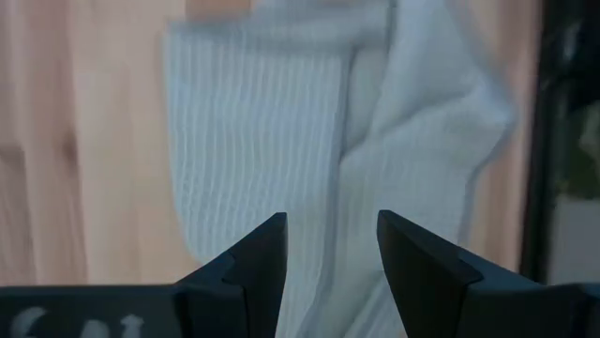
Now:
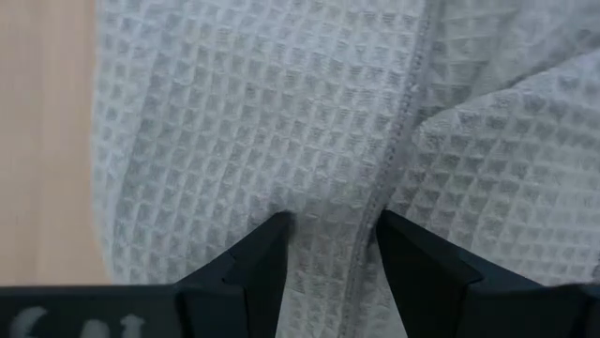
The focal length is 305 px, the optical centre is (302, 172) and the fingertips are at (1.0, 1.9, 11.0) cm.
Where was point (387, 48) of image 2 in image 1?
[322, 115]
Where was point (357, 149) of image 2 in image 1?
[316, 172]
